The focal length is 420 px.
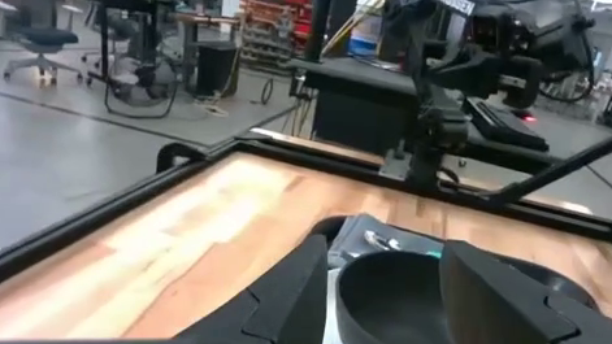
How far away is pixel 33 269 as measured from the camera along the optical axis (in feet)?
1.456

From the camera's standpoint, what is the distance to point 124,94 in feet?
15.326

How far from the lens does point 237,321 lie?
64 mm

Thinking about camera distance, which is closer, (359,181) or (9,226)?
(359,181)

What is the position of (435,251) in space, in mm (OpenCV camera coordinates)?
(179, 109, 561)

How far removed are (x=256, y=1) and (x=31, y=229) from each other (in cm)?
387.1

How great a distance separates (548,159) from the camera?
1.101m

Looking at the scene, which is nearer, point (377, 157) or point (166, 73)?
point (377, 157)

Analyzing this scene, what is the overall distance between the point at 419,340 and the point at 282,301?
1.179ft

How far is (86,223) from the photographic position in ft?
1.693

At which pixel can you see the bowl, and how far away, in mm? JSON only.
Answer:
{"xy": [408, 319], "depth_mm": 394}

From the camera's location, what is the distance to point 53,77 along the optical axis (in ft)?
16.752

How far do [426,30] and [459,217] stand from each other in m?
0.352

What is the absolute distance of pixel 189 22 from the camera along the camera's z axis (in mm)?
4829

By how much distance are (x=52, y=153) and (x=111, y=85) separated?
5.485 feet

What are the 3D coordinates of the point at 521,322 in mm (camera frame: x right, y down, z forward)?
(34, 24, 62)

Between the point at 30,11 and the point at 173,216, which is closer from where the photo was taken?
the point at 173,216

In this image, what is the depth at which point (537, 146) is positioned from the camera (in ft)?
3.737
